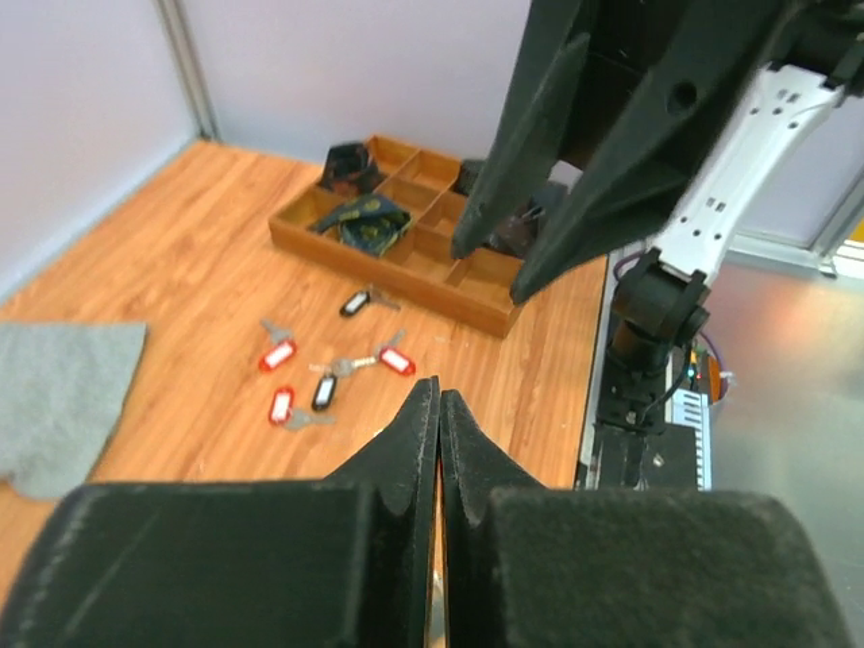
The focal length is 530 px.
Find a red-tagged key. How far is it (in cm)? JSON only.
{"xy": [392, 357], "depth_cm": 60.6}
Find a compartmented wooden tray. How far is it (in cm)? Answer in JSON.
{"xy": [415, 169], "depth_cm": 82.8}
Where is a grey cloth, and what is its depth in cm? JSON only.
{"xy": [68, 374], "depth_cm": 55.5}
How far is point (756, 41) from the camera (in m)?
0.143
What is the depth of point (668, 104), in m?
0.156
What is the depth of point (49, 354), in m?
0.570
